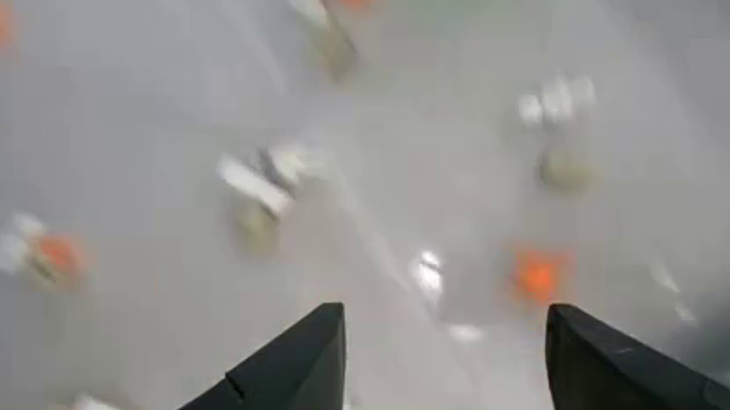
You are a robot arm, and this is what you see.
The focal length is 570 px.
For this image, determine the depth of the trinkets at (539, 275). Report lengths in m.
Its depth is about 0.256 m.
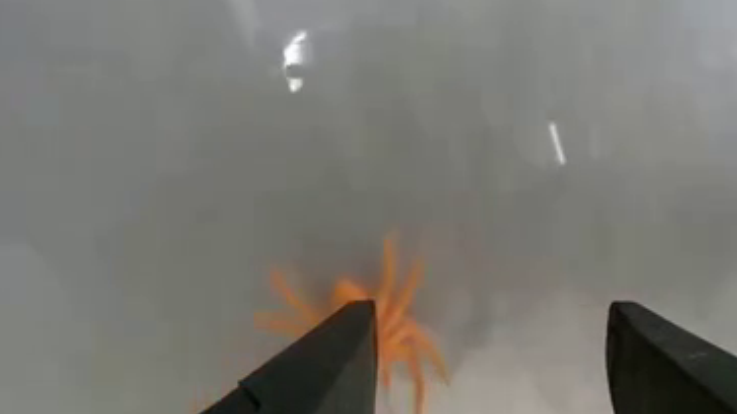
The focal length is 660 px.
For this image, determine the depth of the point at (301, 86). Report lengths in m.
Its depth is about 0.113 m.
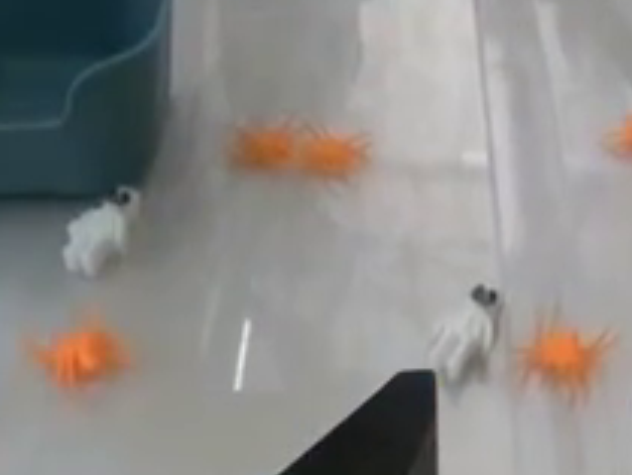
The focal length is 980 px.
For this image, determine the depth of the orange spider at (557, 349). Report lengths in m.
Its depth is about 0.301 m.
